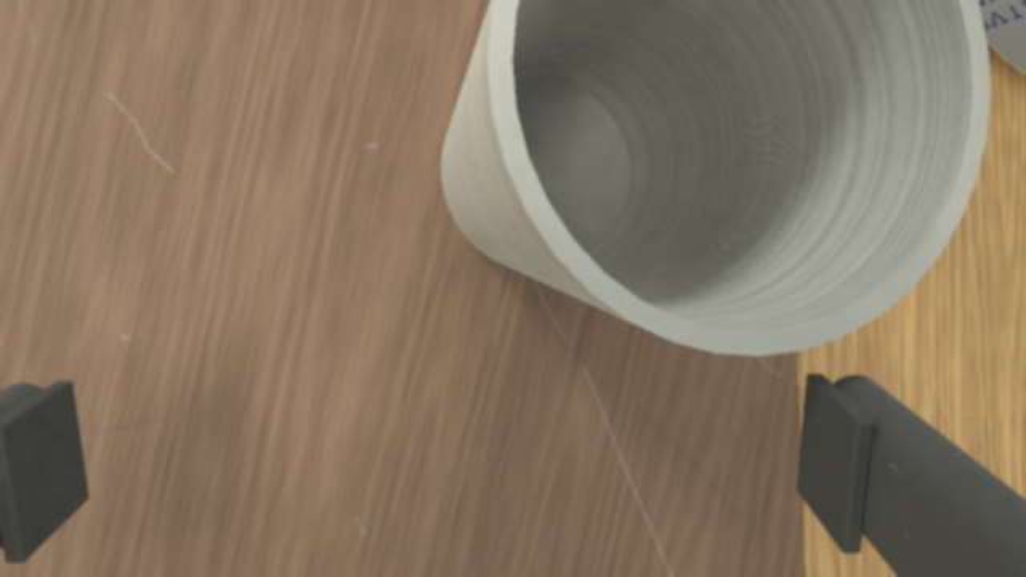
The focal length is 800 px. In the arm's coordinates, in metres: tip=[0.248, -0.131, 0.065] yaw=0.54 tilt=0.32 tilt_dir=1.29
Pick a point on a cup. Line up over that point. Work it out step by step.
Cup: at (722, 157)
Where the gripper would land: (390, 371)
Gap right in the image ≈ 0.064 m
Gap up in the image ≈ 0.047 m
Image right, in the arm's axes = (cos(yaw), sin(yaw)) = (cos(0.54), sin(0.54)) = (0.858, 0.514)
Image up, in the arm's axes = (-sin(yaw), cos(yaw)) = (-0.514, 0.858)
Move = gap right × image right + gap up × image up = 0.064 × (0.858, 0.514) + 0.047 × (-0.514, 0.858) = (0.031, 0.073) m
Goal = tip + move = (0.248, -0.131) + (0.031, 0.073) = (0.279, -0.058) m
Distance to move = √(0.031² + 0.073²) = 0.079 m
Lined up already (within 0.02 m)? 0.079 ≥ 0.02, so no
